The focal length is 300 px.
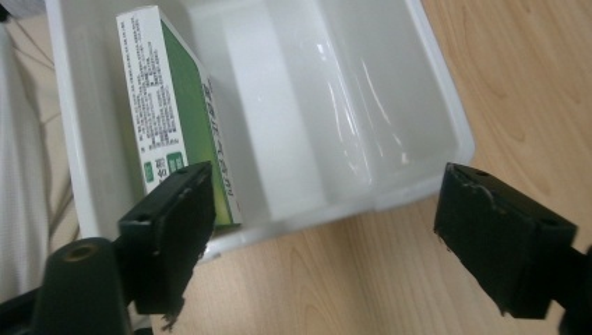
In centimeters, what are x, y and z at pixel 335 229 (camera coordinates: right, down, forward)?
(3.4, 5.3, 25.5)

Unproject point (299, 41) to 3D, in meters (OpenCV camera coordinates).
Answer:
(0.004, -0.119, 0.287)

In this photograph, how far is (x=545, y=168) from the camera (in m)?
0.26

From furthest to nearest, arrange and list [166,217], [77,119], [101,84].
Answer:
[101,84]
[77,119]
[166,217]

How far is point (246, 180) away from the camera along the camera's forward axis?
0.26 metres

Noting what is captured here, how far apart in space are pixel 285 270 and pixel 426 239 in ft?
0.40

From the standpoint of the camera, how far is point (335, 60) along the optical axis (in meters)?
0.28

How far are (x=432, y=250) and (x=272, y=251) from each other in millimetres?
132

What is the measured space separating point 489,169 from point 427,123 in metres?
0.14

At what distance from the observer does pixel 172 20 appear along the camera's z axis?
11.44 inches

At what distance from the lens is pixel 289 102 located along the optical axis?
0.907ft

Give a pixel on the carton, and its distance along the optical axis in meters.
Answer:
(172,105), 0.166 meters

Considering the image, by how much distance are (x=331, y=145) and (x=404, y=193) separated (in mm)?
137

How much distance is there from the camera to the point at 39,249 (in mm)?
272

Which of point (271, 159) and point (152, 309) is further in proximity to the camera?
point (271, 159)

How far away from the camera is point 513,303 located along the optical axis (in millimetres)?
68

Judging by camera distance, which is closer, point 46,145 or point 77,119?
point 77,119

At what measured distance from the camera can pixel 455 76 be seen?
0.28 meters

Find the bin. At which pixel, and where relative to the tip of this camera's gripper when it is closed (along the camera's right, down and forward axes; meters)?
(448, 117), offset (0.062, -0.029, 0.027)
